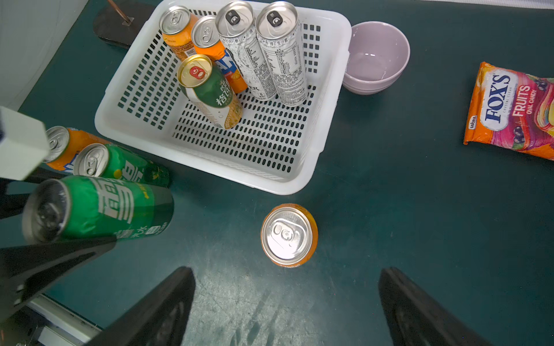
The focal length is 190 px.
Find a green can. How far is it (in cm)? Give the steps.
Position in the image: (74, 207)
Endpoints: (96, 177), (99, 236)
Span in the image = √((99 − 96)² + (236 − 177)²) = 59 px
Actual span ≈ 5.4 cm
Depth = focal length × actual span / span in the image = 190 × 5.4 / 59 = 17.4 cm
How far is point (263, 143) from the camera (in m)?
0.370
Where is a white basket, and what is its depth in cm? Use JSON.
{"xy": [264, 154], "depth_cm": 36.2}
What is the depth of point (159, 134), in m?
0.384
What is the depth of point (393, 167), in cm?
32.6
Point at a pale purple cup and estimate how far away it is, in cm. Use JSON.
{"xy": [379, 46], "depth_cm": 34.7}
